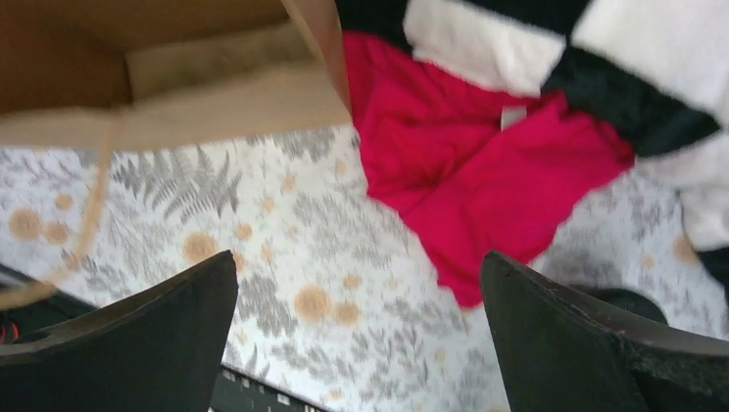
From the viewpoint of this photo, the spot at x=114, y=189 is 50 cm away.
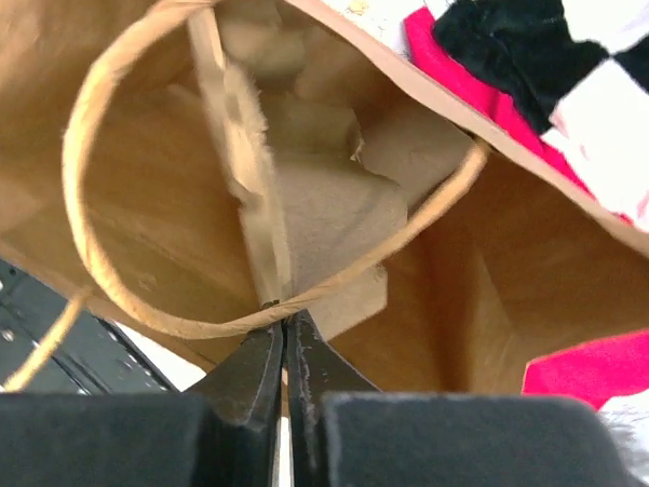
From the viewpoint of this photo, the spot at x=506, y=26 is 44 cm away.
